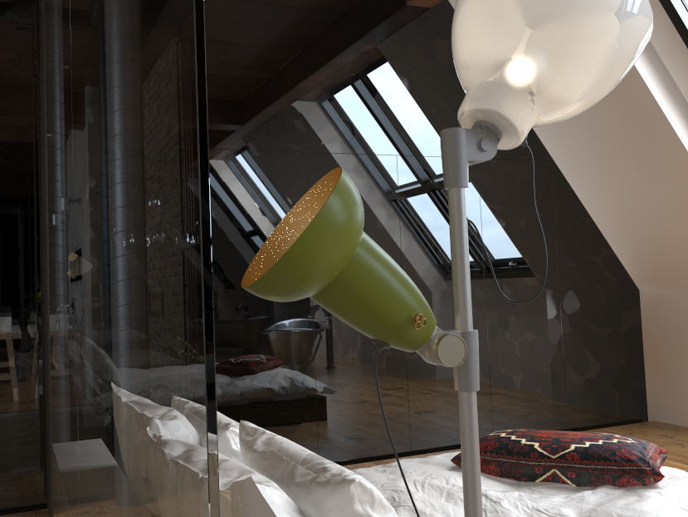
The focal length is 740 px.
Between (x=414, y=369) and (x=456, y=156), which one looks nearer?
(x=456, y=156)

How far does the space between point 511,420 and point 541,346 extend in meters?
0.59

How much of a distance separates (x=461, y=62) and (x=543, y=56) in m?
0.12

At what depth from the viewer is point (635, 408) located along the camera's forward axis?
19.0ft

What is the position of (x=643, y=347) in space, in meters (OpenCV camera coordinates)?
(2.33, 0.69, 5.85)

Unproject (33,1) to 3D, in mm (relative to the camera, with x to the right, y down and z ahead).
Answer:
(-1762, -1458, 4083)

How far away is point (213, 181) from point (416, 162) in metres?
1.44

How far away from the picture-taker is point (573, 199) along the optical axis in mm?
5636

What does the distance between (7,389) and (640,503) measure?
3168 millimetres

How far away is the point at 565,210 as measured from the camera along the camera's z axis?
5.60m

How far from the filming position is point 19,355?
3974 mm

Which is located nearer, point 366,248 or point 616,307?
point 366,248

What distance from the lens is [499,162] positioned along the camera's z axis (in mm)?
5370

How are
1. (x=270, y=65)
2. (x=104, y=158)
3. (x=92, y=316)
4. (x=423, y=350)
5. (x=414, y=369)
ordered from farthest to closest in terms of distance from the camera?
(x=414, y=369) > (x=270, y=65) > (x=92, y=316) > (x=104, y=158) > (x=423, y=350)

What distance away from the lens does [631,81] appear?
4581 millimetres

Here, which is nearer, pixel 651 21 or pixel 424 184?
pixel 651 21

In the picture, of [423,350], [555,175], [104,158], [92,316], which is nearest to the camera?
[423,350]

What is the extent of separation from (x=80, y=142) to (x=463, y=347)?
1204 millimetres

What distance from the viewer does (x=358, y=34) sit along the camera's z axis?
195 inches

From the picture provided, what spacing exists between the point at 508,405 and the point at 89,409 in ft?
13.5

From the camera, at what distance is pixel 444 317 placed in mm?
5110

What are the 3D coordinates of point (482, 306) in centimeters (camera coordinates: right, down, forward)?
(98, 34, 525)

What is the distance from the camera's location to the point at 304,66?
4.77 m
